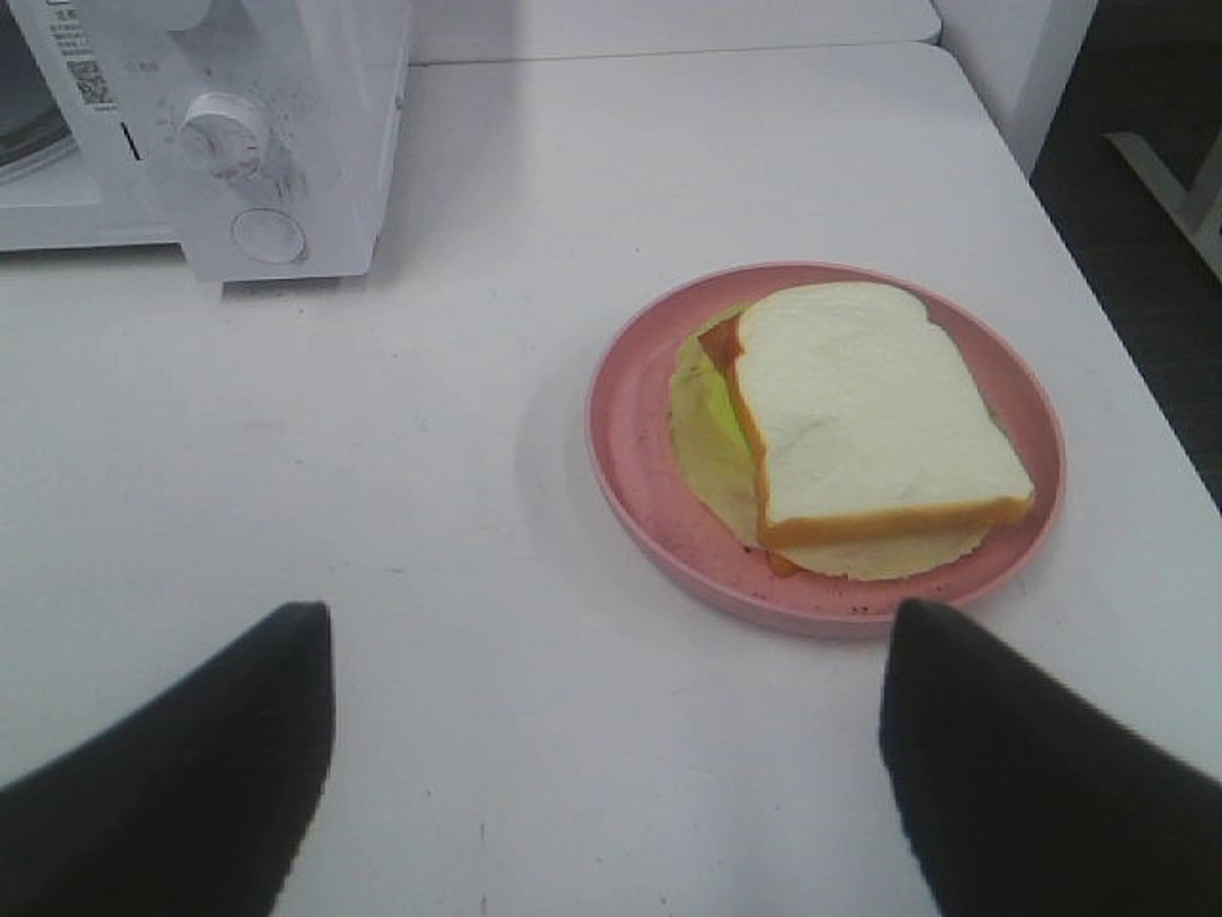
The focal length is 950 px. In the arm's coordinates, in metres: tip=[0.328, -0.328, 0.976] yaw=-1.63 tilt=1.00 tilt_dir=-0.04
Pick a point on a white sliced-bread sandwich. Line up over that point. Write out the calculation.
White sliced-bread sandwich: pixel (875, 440)
Where the gripper would land: below the picture
Error right in the picture ≈ 0.110 m
Error up in the picture ≈ 0.184 m
Picture right, in the arm's axes = (cos(yaw), sin(yaw)) = (cos(-1.63), sin(-1.63)) = (-0.059, -0.998)
Picture up, in the arm's axes = (-sin(yaw), cos(yaw)) = (0.998, -0.059)
Move = error right * picture right + error up * picture up = 0.110 * (-0.059, -0.998) + 0.184 * (0.998, -0.059) = (0.177, -0.121) m
Target = tip + move = (0.328, -0.328) + (0.177, -0.121) = (0.505, -0.449) m
Length of the move = sqrt(0.177^2 + (-0.121)^2) = 0.214 m
Already lined up (within 0.02 m)? 0.214 >= 0.02, so no
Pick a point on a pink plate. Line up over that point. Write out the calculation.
Pink plate: pixel (673, 526)
Where the gripper would land: below the picture
Error right in the picture ≈ 0.028 m
Error up in the picture ≈ 0.169 m
Picture right, in the arm's axes = (cos(yaw), sin(yaw)) = (cos(-1.63), sin(-1.63)) = (-0.059, -0.998)
Picture up, in the arm's axes = (-sin(yaw), cos(yaw)) = (0.998, -0.059)
Move = error right * picture right + error up * picture up = 0.028 * (-0.059, -0.998) + 0.169 * (0.998, -0.059) = (0.167, -0.038) m
Target = tip + move = (0.328, -0.328) + (0.167, -0.038) = (0.495, -0.366) m
Length of the move = sqrt(0.167^2 + (-0.038)^2) = 0.171 m
Already lined up (within 0.02 m)? 0.171 >= 0.02, so no
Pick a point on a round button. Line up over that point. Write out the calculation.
Round button: pixel (270, 237)
Where the gripper would land: below the picture
Error right in the picture ≈ -0.174 m
Error up in the picture ≈ 0.326 m
Picture right, in the arm's axes = (cos(yaw), sin(yaw)) = (cos(-1.63), sin(-1.63)) = (-0.059, -0.998)
Picture up, in the arm's axes = (-sin(yaw), cos(yaw)) = (0.998, -0.059)
Move = error right * picture right + error up * picture up = -0.174 * (-0.059, -0.998) + 0.326 * (0.998, -0.059) = (0.336, 0.154) m
Target = tip + move = (0.328, -0.328) + (0.336, 0.154) = (0.664, -0.174) m
Length of the move = sqrt(0.336^2 + 0.154^2) = 0.370 m
Already lined up (within 0.02 m)? 0.370 >= 0.02, so no
